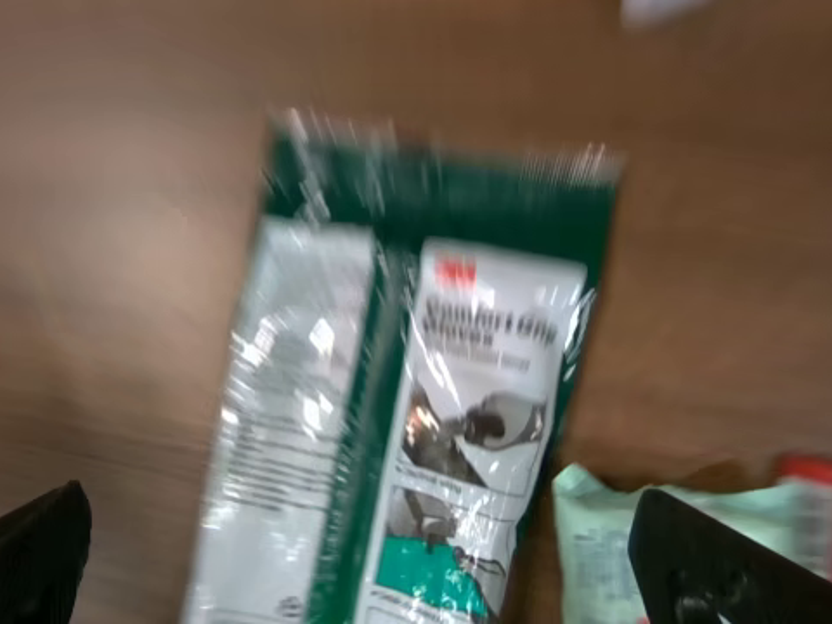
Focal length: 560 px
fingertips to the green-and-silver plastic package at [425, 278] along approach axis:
14.0 cm.
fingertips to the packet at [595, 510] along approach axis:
7.6 cm.
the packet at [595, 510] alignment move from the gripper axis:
8.1 cm right, 7.2 cm down.
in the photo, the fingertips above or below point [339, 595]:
Above.
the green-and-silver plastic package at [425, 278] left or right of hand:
Right.
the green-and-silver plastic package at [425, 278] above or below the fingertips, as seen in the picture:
Above.
